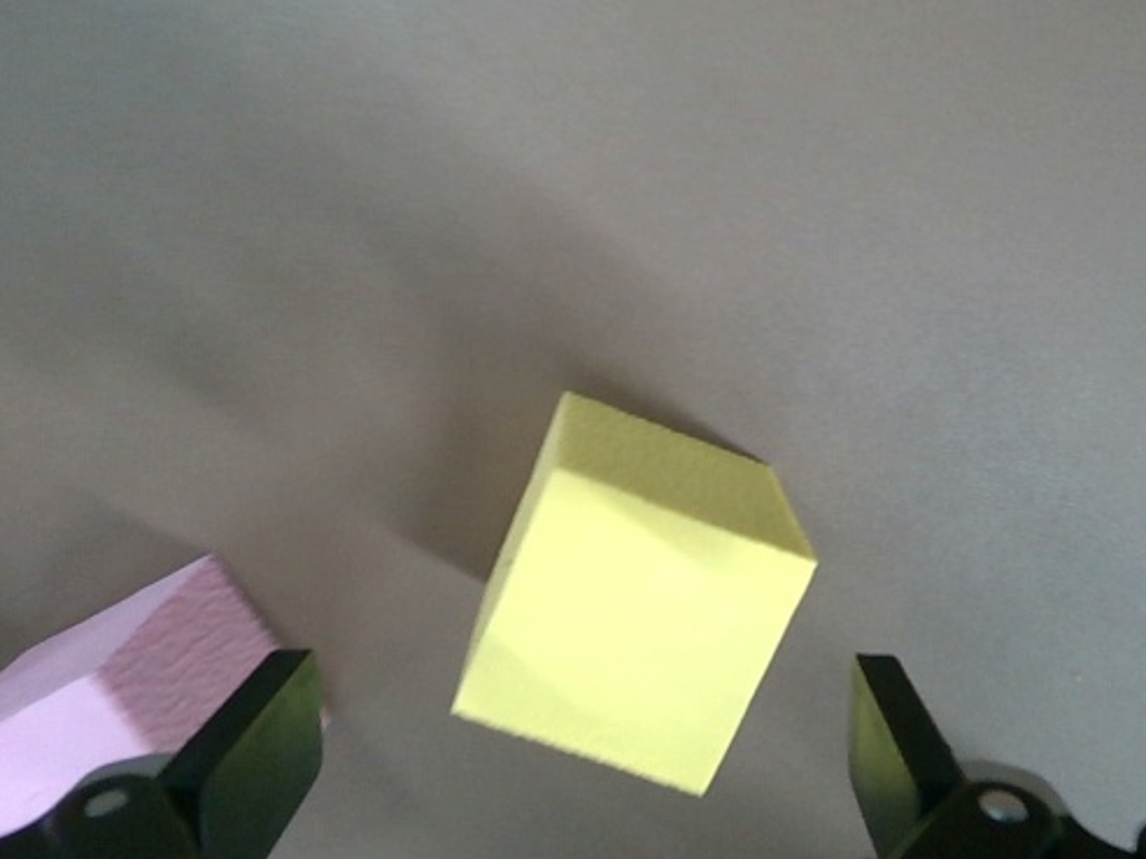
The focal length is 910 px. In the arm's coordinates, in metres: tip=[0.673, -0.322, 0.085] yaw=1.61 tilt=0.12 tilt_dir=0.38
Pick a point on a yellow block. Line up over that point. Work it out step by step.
Yellow block: at (637, 620)
Spot straight below the gripper: (587, 628)
Offset right in the image ~ 0.010 m
Offset up in the image ~ 0.003 m
Image right, in the arm's axes = (cos(yaw), sin(yaw)) = (cos(1.61), sin(1.61)) = (-0.039, 0.999)
Image up, in the arm's axes = (-sin(yaw), cos(yaw)) = (-0.999, -0.039)
Move = offset right * image right + offset up * image up = 0.010 * (-0.039, 0.999) + 0.003 * (-0.999, -0.039) = (-0.003, 0.010) m
Goal = tip + move = (0.673, -0.322) + (-0.003, 0.010) = (0.670, -0.312) m
Distance to move = sqrt((-0.003)**2 + 0.010**2) = 0.010 m
Lined up before moving (within 0.02 m)? 0.010 < 0.02, so yes
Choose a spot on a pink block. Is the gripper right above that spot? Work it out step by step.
Pink block: at (87, 690)
Spot straight below the gripper: (587, 628)
Offset right in the image ~ -0.109 m
Offset up in the image ~ -0.012 m
Image right, in the arm's axes = (cos(yaw), sin(yaw)) = (cos(1.61), sin(1.61)) = (-0.039, 0.999)
Image up, in the arm's axes = (-sin(yaw), cos(yaw)) = (-0.999, -0.039)
Move = offset right * image right + offset up * image up = -0.109 * (-0.039, 0.999) + (-0.012) * (-0.999, -0.039) = (0.016, -0.108) m
Goal = tip + move = (0.673, -0.322) + (0.016, -0.108) = (0.689, -0.430) m
Distance to move = sqrt(0.016**2 + (-0.108)**2) = 0.109 m
Lined up (within 0.02 m)? 0.109 >= 0.02, so no
